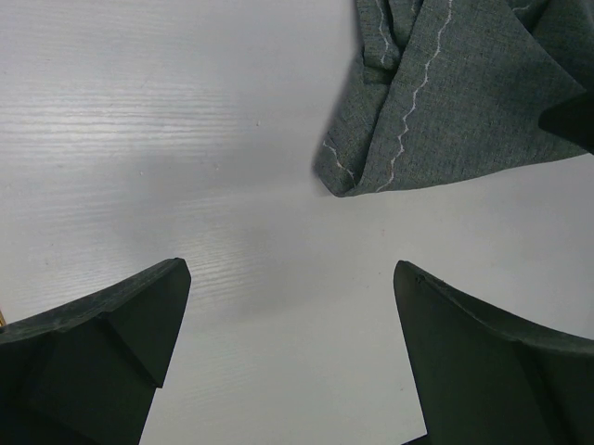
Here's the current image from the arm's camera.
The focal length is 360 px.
Horizontal alignment with the cloth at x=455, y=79 requires moving which way, left or right?
[1] left [2] right

[2] right

How far is the cloth in front of your fingers, counting only the gripper's forward direction?
[1] 643 mm [2] 196 mm [3] 355 mm

[2] 196 mm

